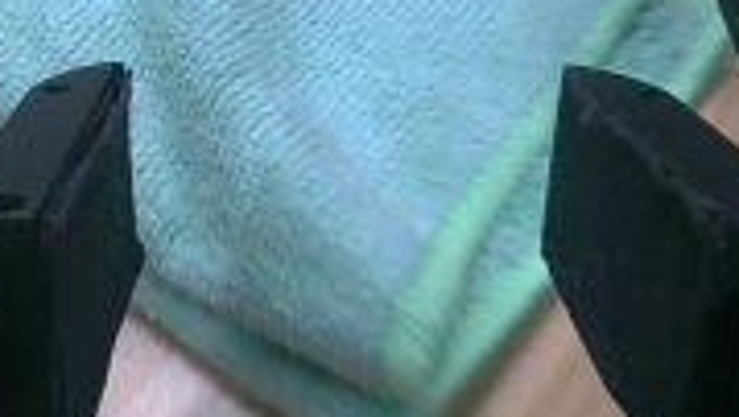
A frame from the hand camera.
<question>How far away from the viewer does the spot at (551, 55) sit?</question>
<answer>16.5 cm</answer>
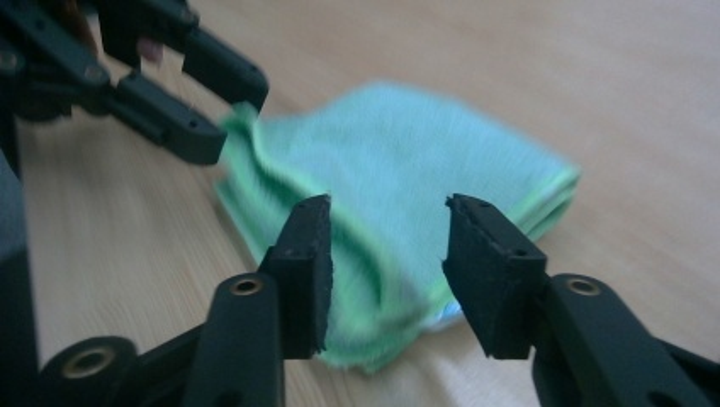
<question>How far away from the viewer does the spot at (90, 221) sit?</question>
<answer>18.4 cm</answer>
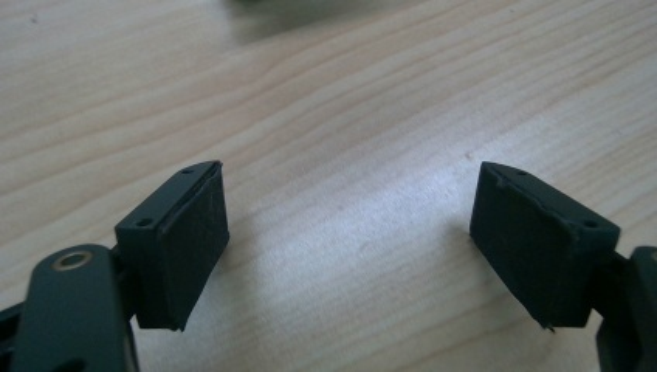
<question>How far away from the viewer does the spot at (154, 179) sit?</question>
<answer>11.7 cm</answer>
